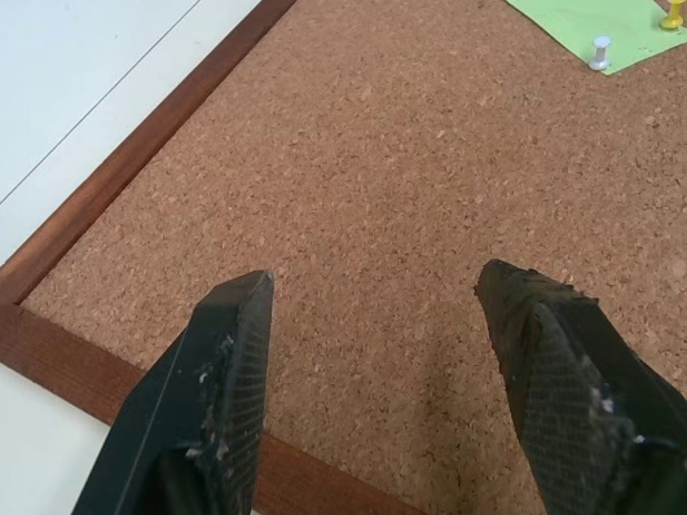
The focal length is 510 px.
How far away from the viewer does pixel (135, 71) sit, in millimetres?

275

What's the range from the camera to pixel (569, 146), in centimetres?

18.6

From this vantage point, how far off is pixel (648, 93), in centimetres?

19.7

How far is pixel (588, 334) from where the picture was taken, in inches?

2.8

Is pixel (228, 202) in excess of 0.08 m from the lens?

Yep.

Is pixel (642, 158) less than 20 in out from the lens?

Yep.

